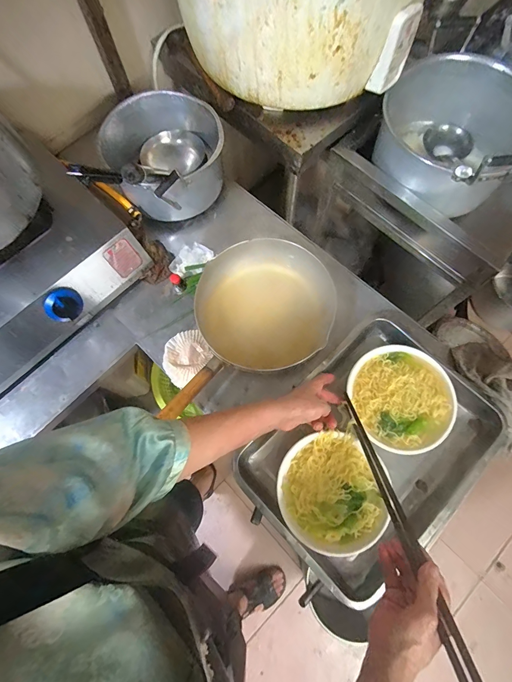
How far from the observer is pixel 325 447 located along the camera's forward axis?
0.520m

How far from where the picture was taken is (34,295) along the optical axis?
21.86 inches

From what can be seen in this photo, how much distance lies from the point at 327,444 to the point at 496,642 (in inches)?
47.00

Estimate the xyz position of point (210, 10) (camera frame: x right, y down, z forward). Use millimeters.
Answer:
(-72, -528, 531)

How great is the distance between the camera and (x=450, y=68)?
67.3 cm

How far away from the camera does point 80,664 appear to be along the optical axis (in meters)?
0.200

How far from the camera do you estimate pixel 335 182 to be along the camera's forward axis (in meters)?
0.787

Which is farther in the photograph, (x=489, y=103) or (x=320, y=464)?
(x=489, y=103)

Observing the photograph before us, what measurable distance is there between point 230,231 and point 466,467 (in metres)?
0.607

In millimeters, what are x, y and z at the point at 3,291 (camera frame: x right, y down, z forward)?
(-428, -84, 564)

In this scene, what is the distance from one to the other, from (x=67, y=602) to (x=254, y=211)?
0.674 meters

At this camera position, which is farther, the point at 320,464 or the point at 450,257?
the point at 450,257

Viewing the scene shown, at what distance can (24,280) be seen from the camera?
56.9 centimetres

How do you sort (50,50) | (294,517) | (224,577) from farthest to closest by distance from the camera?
1. (224,577)
2. (50,50)
3. (294,517)

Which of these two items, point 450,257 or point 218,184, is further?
point 450,257

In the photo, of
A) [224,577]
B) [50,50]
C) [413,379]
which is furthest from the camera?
[224,577]

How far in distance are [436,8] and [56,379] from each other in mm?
1149

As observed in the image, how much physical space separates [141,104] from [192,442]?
66.3 cm

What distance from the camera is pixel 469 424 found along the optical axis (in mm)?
569

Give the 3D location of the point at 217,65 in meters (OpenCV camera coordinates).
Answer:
(-0.072, -0.513, 0.619)

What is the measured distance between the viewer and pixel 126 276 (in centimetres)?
62.9

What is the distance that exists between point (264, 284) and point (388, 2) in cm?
46.5

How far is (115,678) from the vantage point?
208 mm
